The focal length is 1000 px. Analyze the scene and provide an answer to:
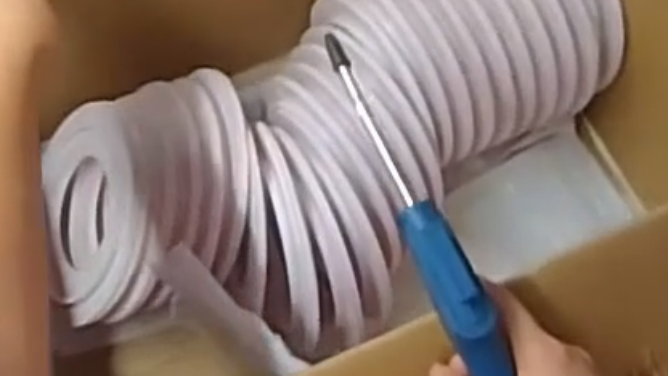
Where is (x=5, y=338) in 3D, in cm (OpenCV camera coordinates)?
(-13.7, 6.2, 41.1)

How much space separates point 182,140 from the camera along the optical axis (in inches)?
31.65

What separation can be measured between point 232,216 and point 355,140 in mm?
115

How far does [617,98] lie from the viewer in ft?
3.072

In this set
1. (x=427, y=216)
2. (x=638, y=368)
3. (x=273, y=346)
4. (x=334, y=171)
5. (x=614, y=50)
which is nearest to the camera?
(x=427, y=216)

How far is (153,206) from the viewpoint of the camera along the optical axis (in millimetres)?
804

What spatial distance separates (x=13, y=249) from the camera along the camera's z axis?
0.450 metres

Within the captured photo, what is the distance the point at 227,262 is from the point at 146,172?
0.098 m

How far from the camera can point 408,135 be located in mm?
808

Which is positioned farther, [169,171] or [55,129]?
[55,129]

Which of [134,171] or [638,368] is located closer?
[638,368]

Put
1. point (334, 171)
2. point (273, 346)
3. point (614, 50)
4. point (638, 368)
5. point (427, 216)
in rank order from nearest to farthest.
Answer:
point (427, 216)
point (638, 368)
point (273, 346)
point (334, 171)
point (614, 50)

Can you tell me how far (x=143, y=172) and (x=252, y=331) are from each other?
0.571 feet

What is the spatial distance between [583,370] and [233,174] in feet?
1.310

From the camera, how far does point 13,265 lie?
1.455ft

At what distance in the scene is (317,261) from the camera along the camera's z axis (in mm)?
780

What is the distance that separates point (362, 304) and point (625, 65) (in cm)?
32.2

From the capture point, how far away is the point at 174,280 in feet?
2.544

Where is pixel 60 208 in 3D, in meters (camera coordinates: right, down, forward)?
(-0.256, 0.019, 0.926)

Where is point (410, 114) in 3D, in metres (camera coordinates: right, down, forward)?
(0.062, -0.059, 0.809)

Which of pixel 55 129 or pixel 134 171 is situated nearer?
pixel 134 171

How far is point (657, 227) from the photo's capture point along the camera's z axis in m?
0.562

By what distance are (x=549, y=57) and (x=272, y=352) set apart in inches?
13.90
